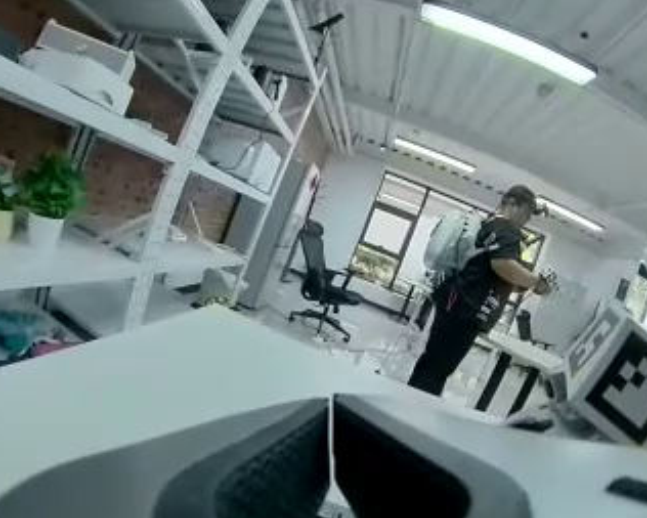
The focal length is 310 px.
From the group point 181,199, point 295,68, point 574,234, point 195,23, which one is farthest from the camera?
point 574,234

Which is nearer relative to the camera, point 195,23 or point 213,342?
point 213,342

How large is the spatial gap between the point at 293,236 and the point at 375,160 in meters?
2.284

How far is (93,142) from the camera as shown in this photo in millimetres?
1123

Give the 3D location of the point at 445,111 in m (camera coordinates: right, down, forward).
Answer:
(1.521, -1.847, 3.453)

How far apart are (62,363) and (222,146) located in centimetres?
153.7

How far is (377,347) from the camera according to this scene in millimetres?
3235

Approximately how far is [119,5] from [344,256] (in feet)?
13.675

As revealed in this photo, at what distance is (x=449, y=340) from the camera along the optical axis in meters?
1.700

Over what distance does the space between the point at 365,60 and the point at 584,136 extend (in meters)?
2.525

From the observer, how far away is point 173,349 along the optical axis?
32.7 cm

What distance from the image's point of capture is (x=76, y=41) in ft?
1.689

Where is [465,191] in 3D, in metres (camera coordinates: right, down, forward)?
(2.161, -1.022, 4.342)

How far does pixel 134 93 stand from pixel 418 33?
2.371m

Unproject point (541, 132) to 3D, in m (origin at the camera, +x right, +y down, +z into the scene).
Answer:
(2.447, -1.418, 2.850)

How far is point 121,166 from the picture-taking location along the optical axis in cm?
142.4

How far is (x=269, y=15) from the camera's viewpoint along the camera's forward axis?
1.199 metres

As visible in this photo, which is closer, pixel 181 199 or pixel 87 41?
pixel 87 41

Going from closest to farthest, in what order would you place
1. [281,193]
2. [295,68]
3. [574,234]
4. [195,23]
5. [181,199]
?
[195,23] < [295,68] < [181,199] < [281,193] < [574,234]

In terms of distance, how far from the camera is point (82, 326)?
1168mm

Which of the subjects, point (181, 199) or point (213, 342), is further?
point (181, 199)

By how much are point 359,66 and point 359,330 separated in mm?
3112

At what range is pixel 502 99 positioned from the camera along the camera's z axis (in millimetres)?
2665
